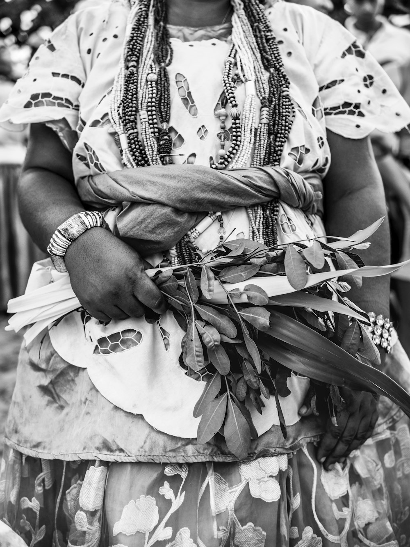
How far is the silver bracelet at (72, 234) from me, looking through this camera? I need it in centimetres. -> 107.5 centimetres
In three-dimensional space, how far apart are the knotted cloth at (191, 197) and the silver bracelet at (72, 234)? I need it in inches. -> 6.6 inches
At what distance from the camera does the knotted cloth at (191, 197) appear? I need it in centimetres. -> 105.9 centimetres
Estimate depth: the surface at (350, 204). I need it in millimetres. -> 1196 millimetres
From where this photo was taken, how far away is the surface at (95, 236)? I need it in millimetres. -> 1068 millimetres
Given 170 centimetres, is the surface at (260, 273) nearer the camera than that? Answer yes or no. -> Yes
